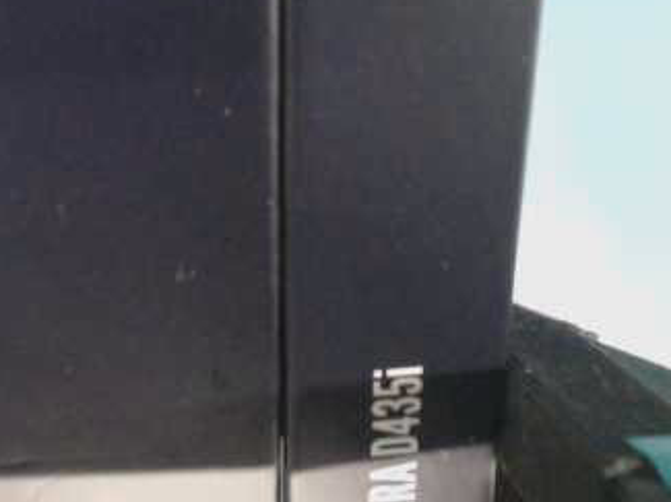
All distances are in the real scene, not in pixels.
The segment joining the point at (x=170, y=27) and the point at (x=285, y=346) has a length of 32 mm.
The front-to-back separation from the point at (x=116, y=424) back to the point at (x=608, y=267) is 128 mm.
The range offset of the point at (x=434, y=465) beyond the point at (x=170, y=27) is 22 mm.
The point at (x=413, y=469) sits 129 mm from the camera.
The direct distance between the point at (x=116, y=424) and the point at (x=413, y=469) works out to 29 mm.
Measured point to point, the point at (x=488, y=203) and the point at (x=434, y=465) are 27 mm apart.
